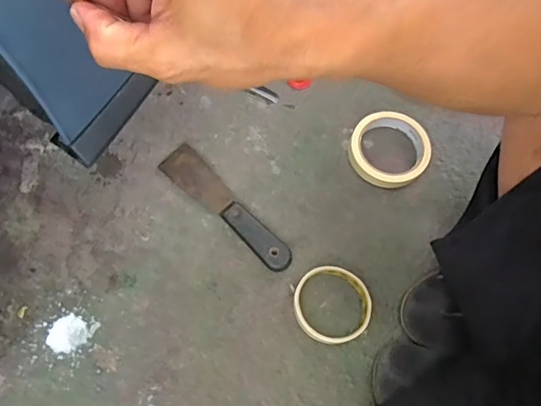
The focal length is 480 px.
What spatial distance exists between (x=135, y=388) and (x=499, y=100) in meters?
0.428

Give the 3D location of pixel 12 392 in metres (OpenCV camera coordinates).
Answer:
(-0.274, 0.200, 0.486)

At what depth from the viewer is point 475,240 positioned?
0.488m

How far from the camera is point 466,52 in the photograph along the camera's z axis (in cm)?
27.4

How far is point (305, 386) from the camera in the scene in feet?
1.693

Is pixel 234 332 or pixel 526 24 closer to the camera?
pixel 526 24

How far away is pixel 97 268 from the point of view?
54.3 centimetres

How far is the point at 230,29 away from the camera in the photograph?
0.235 m

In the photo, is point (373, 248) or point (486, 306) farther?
point (373, 248)

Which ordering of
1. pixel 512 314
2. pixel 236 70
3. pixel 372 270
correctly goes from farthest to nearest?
pixel 372 270, pixel 512 314, pixel 236 70

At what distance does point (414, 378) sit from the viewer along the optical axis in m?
0.511

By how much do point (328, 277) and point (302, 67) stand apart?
33.6 centimetres

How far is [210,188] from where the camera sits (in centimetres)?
58.1

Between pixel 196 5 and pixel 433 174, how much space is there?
469 millimetres

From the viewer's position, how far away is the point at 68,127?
1.177 feet

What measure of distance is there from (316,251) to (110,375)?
269 millimetres

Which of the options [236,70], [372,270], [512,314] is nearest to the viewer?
[236,70]

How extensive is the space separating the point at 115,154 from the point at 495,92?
1.480 feet

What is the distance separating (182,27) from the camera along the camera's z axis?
0.761ft

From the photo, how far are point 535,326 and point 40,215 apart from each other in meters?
0.528

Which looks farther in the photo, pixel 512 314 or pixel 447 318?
pixel 447 318

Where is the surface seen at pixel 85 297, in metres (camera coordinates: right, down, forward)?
(-0.209, 0.107, 0.530)

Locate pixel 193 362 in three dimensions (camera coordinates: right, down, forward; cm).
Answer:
(-8.4, 17.4, 51.4)
